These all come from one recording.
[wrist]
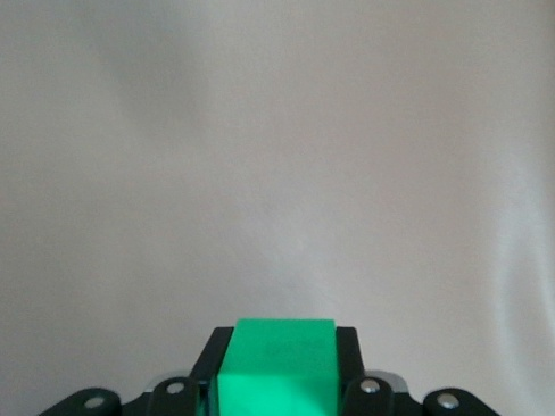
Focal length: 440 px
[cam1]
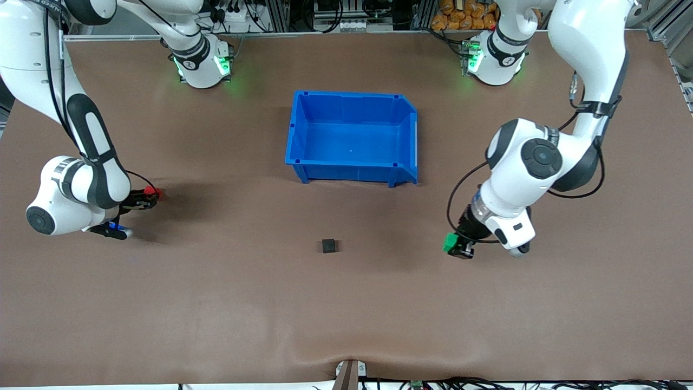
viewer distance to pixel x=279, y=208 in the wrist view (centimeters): 34.5
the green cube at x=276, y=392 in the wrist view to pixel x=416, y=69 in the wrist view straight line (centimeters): 28.6
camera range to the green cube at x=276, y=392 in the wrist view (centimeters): 12.4
